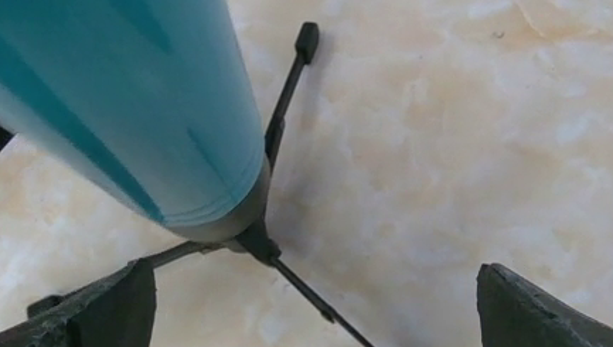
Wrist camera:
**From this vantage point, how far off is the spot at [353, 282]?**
30 centimetres.

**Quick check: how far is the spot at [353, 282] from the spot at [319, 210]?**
4 centimetres.

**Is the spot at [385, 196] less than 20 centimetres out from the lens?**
No.

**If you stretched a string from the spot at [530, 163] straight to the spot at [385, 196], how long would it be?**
7 centimetres.

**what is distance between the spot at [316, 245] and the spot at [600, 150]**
15 centimetres.

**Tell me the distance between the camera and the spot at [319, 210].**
31 centimetres.

